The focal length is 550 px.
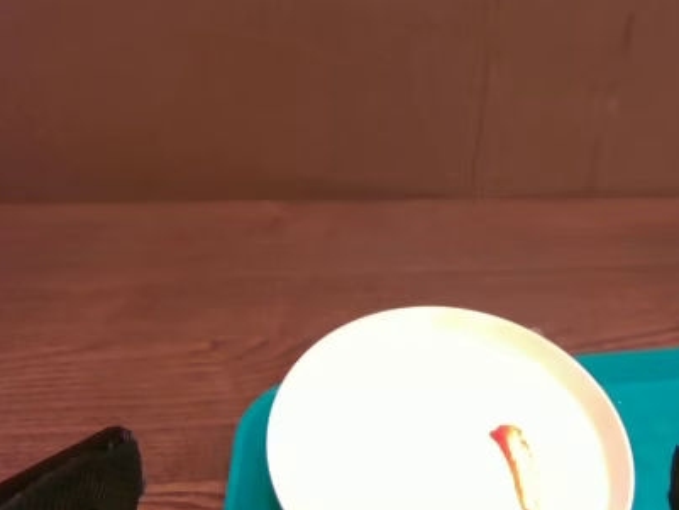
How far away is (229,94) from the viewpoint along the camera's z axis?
56.2 cm

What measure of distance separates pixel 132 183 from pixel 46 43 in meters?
0.150

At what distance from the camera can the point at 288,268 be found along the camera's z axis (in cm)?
48.5

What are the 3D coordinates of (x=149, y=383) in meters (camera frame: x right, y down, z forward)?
(-0.121, 0.083, 0.370)

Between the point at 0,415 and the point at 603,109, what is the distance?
583 mm

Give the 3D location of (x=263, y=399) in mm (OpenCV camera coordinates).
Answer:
(-43, 84, 328)

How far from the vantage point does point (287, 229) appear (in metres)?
0.548

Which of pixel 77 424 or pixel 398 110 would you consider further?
pixel 398 110

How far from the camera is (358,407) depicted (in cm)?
31.4

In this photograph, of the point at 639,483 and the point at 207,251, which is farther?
the point at 207,251

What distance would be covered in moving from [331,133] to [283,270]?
0.173 meters

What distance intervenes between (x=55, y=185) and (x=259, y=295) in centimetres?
31.1

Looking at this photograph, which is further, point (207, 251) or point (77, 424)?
point (207, 251)

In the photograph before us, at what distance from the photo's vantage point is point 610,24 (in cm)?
51.4

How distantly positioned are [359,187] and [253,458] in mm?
366

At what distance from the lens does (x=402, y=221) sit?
0.564m

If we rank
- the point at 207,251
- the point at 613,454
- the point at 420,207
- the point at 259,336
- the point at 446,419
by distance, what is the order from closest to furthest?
the point at 613,454
the point at 446,419
the point at 259,336
the point at 207,251
the point at 420,207

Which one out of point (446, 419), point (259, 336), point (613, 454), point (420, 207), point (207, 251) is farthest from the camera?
point (420, 207)

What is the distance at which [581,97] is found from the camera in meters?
0.552

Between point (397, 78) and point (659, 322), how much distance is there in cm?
33.1

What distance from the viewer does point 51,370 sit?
0.385 metres

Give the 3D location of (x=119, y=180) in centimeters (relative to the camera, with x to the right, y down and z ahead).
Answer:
(-23.1, -7.9, 61.6)

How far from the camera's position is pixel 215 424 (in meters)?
0.337
